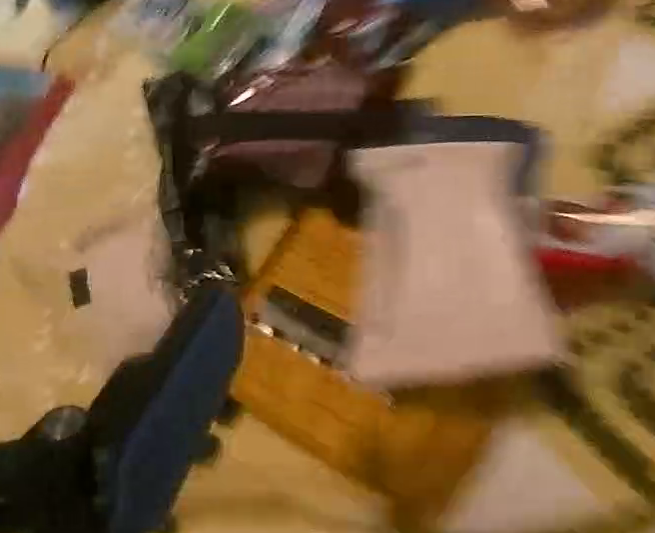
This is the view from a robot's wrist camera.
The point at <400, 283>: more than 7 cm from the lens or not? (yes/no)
yes
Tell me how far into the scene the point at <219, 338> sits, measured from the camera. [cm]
Close to 11.0 cm.
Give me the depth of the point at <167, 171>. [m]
The point at <167, 171> sits about 0.255 m away.
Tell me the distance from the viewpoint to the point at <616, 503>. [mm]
About 137 mm.
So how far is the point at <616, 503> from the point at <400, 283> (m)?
The distance is about 0.082 m.
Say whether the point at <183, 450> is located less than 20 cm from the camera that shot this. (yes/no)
yes
